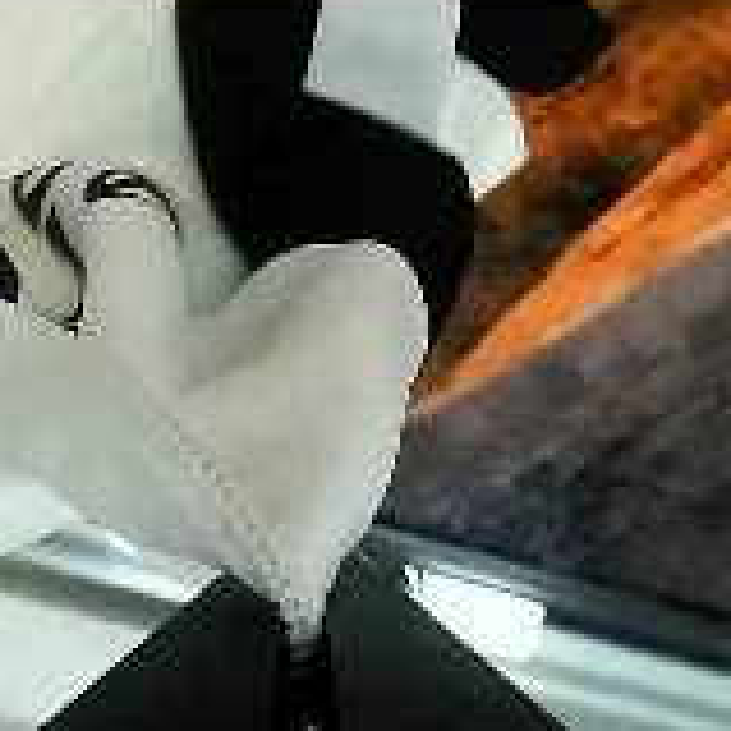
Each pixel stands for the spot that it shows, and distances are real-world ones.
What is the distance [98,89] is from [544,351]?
0.641ft

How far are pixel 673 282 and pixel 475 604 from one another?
0.519 feet

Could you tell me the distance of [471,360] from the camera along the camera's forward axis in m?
0.418

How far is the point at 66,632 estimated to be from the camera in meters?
0.457

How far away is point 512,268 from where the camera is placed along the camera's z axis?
0.404 m

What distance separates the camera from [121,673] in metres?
0.145

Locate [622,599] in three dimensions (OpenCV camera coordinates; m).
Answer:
(0.111, 0.101, 0.458)

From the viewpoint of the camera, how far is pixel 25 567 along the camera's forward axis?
447 mm

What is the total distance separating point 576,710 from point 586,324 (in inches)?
7.13

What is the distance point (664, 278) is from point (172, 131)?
19.5 cm

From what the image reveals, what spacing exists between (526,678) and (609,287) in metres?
0.179

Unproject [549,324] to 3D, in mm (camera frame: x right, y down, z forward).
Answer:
(71, -16, 413)

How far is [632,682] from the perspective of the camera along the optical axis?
1.540 ft

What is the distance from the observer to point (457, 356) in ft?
1.369

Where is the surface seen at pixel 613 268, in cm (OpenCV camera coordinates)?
(9.3, -3.6, 40.5)

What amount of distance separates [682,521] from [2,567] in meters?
0.291

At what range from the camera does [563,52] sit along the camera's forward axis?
37.0cm

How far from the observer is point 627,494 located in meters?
0.441
